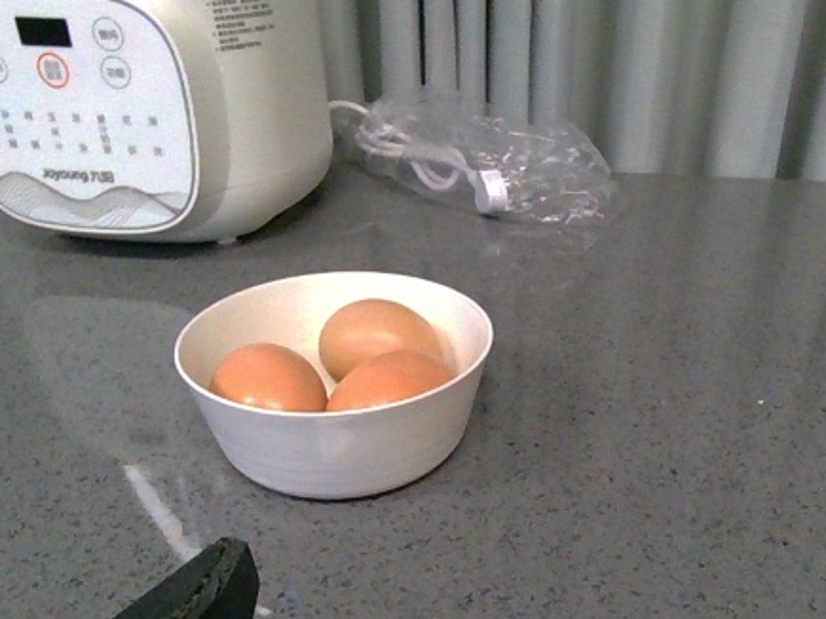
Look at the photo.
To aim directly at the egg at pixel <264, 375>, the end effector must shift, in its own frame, down.
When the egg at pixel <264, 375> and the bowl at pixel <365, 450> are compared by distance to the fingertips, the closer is the bowl.
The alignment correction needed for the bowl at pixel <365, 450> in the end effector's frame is 4.9 cm left and 7.5 cm down.
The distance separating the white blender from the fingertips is 41.5 cm.
